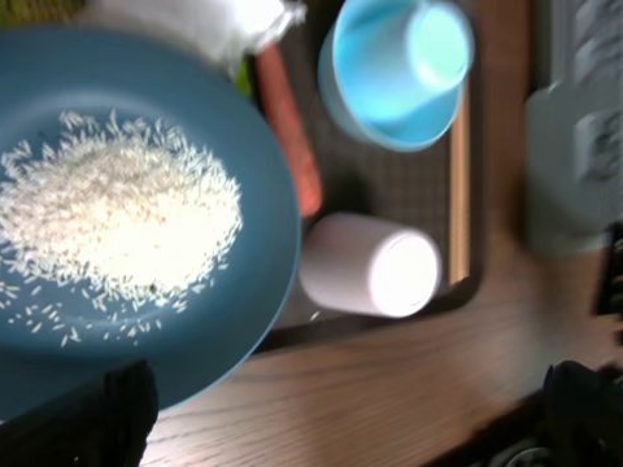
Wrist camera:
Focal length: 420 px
how far left right up down to get on the dark blue plate near (20, 75)
A: right 16.6 cm and down 5.2 cm B: left 16.6 cm and up 5.2 cm C: left 16.6 cm and down 5.2 cm D: right 16.6 cm and up 5.2 cm
=> B
Teleop check — nudging the hand 30 cm forward, would it still be short of the dark blue plate near (20, 75)?
A: No B: Yes
=> A
